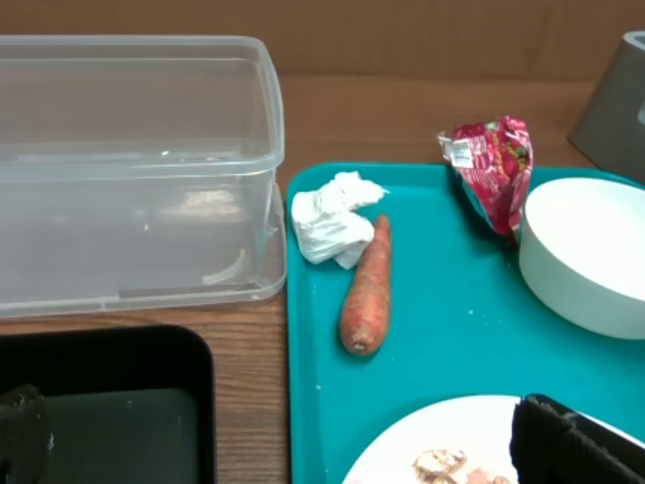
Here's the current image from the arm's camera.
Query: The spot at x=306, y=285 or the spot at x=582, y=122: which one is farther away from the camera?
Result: spot at x=582, y=122
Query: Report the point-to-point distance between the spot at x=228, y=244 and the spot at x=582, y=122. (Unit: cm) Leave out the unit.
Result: 38.6
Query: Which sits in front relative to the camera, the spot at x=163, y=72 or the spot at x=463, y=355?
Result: spot at x=463, y=355
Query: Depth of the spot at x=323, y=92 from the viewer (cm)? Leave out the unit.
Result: 55.2
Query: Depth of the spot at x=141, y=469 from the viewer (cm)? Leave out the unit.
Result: 21.6
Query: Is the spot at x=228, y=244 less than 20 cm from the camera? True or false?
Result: false
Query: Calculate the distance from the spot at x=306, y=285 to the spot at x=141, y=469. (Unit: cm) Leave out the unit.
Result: 14.4
